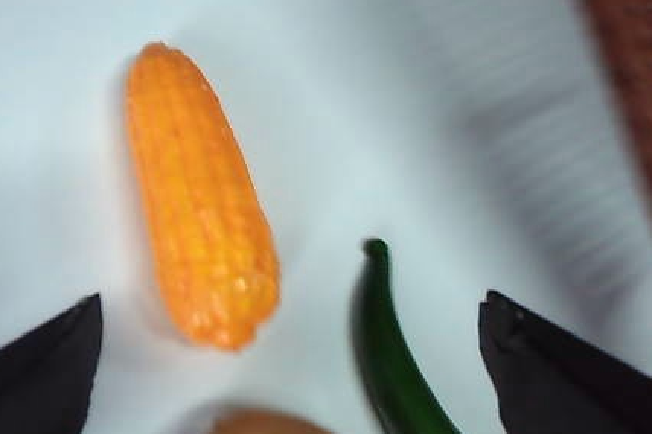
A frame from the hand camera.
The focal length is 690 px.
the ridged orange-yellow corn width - 43 millimeters
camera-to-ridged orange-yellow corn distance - 257 millimeters
